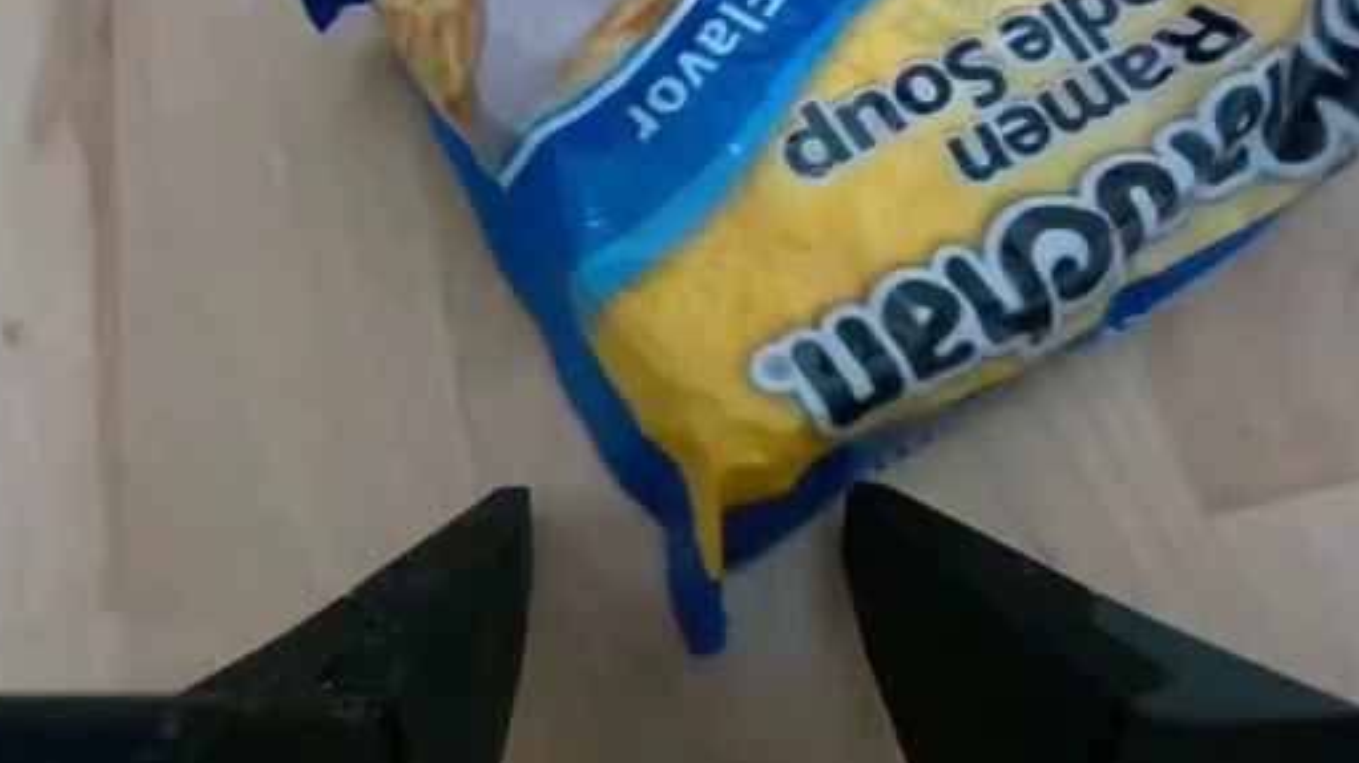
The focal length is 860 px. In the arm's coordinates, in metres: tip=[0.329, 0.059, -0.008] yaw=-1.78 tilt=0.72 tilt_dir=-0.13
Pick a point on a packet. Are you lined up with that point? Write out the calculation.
Packet: pixel (868, 128)
Going straight down, the gripper lands at: (686, 516)
Error right in the picture ≈ 0.021 m
Error up in the picture ≈ 0.038 m
Picture right, in the arm's axes = (cos(yaw), sin(yaw)) = (cos(-1.78), sin(-1.78)) = (-0.208, -0.978)
Picture up, in the arm's axes = (-sin(yaw), cos(yaw)) = (0.978, -0.208)
Move = error right × picture right + error up × picture up = 0.021 × (-0.208, -0.978) + 0.038 × (0.978, -0.208) = (0.033, -0.028) m
Goal = tip + move = (0.329, 0.059) + (0.033, -0.028) = (0.362, 0.031) m
Length of the move = √(0.033² + (-0.028)²) = 0.043 m
Lined up (within 0.02 m)? 0.043 ≥ 0.02, so no
